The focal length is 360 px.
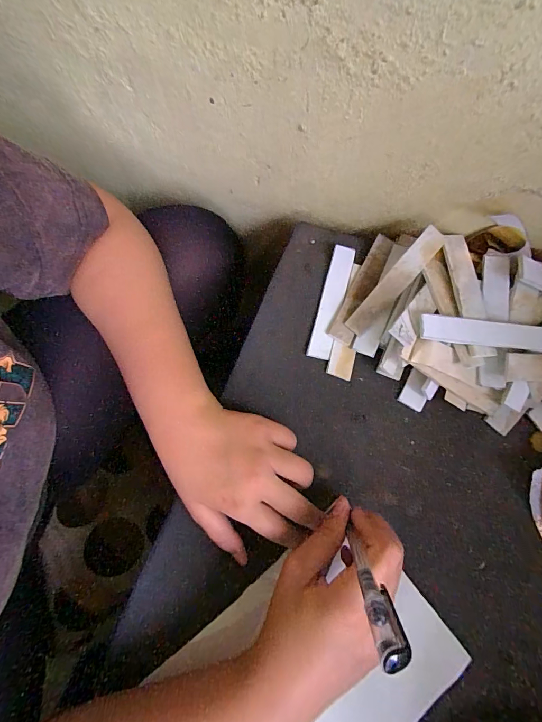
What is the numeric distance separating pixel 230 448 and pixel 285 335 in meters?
0.111

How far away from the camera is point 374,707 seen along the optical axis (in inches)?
11.22

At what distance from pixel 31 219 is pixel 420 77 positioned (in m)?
0.260

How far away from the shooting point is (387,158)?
25.7 cm

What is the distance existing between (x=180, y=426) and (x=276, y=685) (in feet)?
0.540

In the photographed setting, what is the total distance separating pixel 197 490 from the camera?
10.61 inches

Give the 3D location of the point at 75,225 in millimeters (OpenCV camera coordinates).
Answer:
(-152, -106, 276)

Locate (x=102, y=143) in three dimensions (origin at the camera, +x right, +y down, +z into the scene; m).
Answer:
(-0.181, -0.234, 0.375)

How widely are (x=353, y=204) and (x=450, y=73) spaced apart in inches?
5.37

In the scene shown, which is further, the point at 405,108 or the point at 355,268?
the point at 355,268

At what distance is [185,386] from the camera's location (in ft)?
0.918

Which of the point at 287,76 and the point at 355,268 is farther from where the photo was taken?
the point at 355,268

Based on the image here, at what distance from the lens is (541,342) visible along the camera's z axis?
284mm

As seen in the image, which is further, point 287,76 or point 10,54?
point 10,54

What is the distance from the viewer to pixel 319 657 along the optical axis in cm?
21.5

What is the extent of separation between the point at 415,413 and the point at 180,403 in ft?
0.656

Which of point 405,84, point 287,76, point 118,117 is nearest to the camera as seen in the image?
point 405,84

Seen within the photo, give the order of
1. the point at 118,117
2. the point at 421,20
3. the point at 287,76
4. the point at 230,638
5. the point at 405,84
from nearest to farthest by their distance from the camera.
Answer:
1. the point at 421,20
2. the point at 405,84
3. the point at 287,76
4. the point at 230,638
5. the point at 118,117

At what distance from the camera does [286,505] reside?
27.2cm

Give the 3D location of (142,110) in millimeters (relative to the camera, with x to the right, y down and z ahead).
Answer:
(-113, -221, 305)

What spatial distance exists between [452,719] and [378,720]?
52 millimetres

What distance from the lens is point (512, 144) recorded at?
8.37 inches

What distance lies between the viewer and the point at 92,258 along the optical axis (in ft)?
0.961
